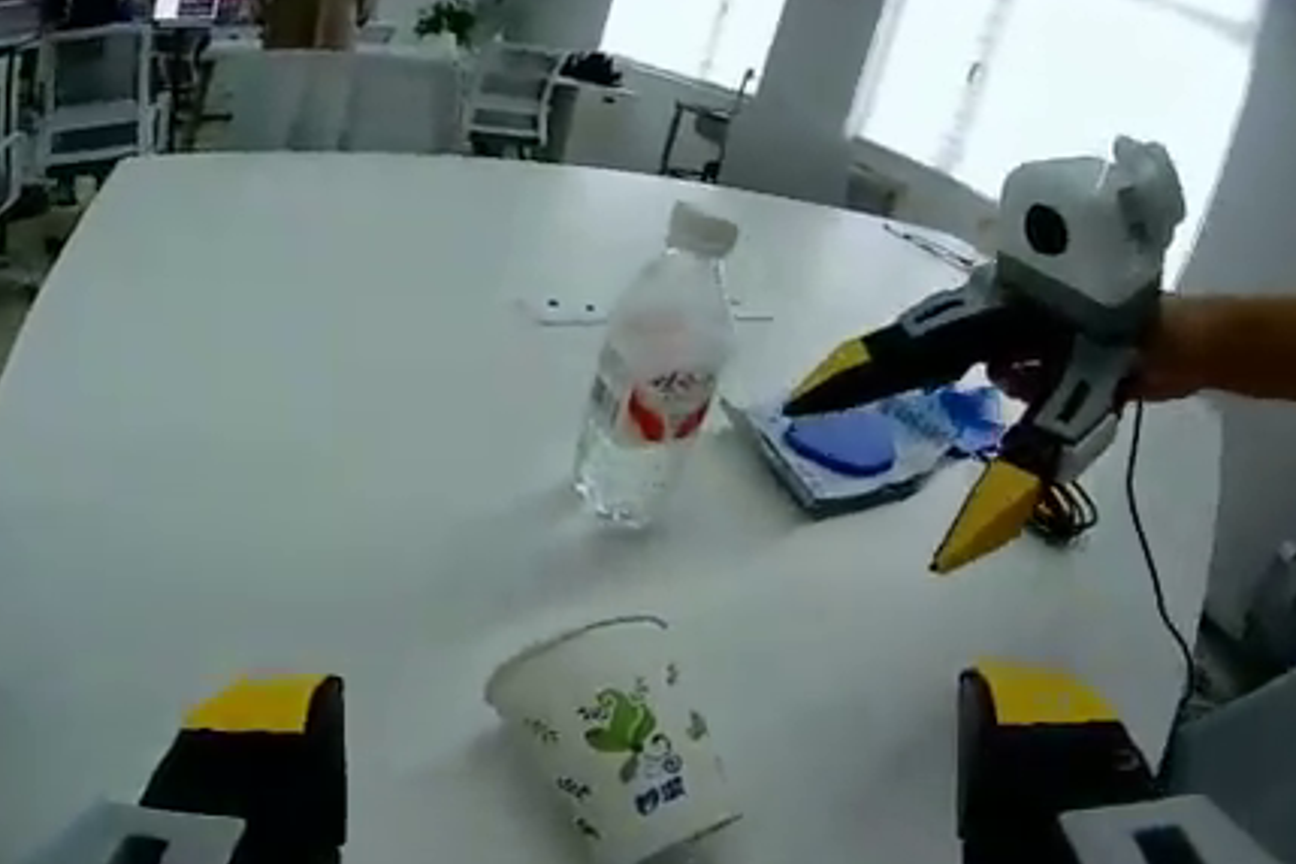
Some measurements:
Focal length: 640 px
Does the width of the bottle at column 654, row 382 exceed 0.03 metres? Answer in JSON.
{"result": true}

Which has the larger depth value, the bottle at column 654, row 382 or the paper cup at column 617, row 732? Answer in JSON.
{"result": "bottle"}

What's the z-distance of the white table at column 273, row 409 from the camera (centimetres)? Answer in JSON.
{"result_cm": 34.0}

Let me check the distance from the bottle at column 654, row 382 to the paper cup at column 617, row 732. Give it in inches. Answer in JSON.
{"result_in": 6.4}

